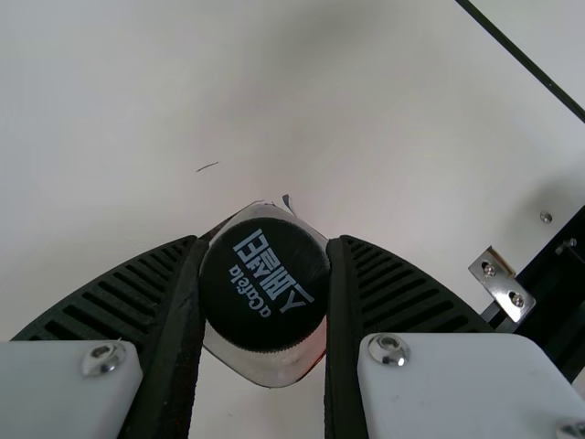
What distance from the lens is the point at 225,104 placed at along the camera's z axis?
0.368 metres

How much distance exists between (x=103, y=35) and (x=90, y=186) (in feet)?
0.565

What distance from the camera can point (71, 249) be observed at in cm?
30.6

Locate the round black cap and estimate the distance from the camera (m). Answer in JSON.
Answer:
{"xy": [266, 284], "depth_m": 0.106}

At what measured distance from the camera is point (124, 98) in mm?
355

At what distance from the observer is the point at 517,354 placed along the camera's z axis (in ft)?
0.216

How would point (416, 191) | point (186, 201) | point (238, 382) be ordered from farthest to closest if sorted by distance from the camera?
point (416, 191)
point (186, 201)
point (238, 382)

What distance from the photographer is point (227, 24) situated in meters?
0.398

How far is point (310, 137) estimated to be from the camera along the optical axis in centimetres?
36.9

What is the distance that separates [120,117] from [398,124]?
0.288m

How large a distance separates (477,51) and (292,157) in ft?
0.915

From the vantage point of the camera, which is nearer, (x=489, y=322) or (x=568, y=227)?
(x=489, y=322)

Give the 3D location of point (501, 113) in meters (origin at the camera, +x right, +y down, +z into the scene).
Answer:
(0.243, -0.116, 0.411)

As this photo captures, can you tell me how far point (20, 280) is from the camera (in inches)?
11.56

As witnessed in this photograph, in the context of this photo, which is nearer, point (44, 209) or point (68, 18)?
point (44, 209)

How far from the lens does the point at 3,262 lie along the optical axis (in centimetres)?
29.6

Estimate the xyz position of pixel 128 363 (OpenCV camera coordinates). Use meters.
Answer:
(-0.031, 0.028, 0.066)

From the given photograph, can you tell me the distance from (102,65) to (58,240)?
0.185m
